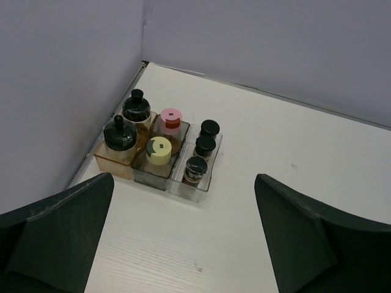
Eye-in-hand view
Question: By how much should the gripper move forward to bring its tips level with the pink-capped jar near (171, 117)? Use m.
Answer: Roughly 0.290 m.

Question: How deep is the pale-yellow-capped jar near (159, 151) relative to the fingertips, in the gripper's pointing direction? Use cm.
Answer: Roughly 20.0 cm.

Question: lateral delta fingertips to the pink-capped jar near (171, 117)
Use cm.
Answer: 4.0 cm left.

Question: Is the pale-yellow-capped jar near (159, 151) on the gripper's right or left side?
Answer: Left.

